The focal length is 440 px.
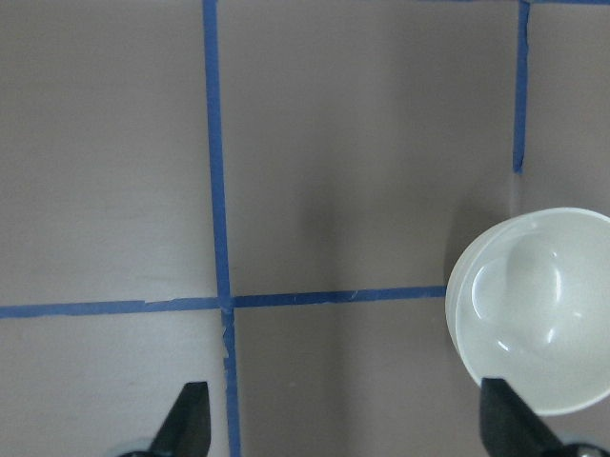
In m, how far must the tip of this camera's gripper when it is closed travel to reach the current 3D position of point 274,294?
0.200

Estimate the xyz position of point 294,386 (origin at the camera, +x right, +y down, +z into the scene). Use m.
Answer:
(-0.010, 0.129, 0.367)

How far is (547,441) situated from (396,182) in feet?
0.862

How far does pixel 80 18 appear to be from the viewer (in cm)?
32.0

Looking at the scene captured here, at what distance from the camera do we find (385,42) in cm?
34.2

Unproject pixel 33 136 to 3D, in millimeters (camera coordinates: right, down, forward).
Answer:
(-203, -69, 326)

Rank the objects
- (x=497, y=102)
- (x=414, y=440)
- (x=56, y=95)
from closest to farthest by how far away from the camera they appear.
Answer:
(x=56, y=95)
(x=497, y=102)
(x=414, y=440)

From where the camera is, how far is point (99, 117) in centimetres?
32.9

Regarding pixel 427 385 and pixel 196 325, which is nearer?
pixel 196 325

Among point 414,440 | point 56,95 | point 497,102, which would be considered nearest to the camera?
point 56,95

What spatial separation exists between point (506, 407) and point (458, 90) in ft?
0.939

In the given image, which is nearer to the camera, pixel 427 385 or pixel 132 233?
pixel 132 233

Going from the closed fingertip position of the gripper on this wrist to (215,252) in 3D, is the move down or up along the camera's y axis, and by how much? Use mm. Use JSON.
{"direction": "up", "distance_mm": 40}

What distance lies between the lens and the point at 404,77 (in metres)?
0.347

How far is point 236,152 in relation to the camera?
0.341 m

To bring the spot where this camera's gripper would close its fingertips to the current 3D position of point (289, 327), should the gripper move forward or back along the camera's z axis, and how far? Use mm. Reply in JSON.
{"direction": "forward", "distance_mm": 200}

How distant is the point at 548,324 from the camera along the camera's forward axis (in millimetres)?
372

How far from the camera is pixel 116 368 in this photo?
35.2cm

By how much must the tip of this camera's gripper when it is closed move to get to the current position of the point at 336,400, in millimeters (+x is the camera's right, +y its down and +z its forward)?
(12, 86, 212)

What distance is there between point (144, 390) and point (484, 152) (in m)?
0.336

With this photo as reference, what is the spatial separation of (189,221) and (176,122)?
0.076 metres

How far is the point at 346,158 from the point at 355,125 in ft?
0.088

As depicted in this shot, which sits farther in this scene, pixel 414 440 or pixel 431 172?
pixel 414 440

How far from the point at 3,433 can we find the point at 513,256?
438mm

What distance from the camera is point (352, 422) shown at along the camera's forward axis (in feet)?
1.232

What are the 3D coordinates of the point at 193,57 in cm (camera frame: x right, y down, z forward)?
(-8.5, -12.9, 33.0)

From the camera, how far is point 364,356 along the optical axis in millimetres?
369
